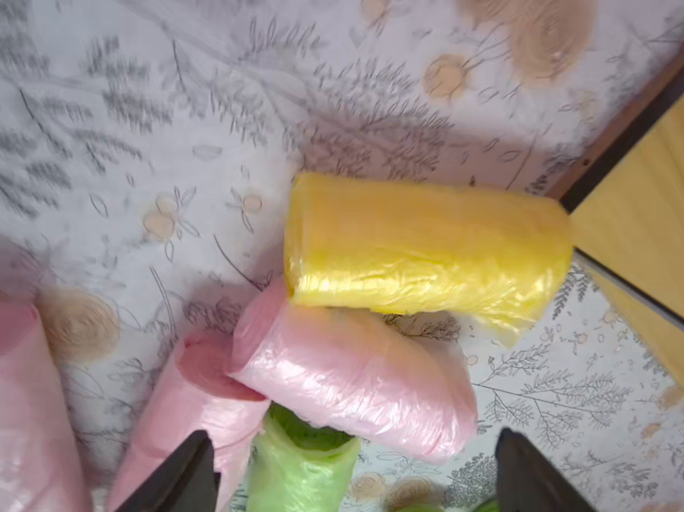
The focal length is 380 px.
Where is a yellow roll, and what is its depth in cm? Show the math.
Pixel: (393, 248)
Opposite edges: (417, 312), (438, 186)
Size in pixels = √((438 − 417)² + (312 − 186)²) = 128 px
True size ≈ 5.6 cm
Distance = focal length × true size ÷ size in pixels = 380 × 5.6 ÷ 128 = 16.6 cm
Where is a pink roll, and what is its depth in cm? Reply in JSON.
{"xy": [370, 381], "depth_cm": 18.7}
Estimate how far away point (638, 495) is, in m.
0.41
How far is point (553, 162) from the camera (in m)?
0.21
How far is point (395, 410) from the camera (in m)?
0.20
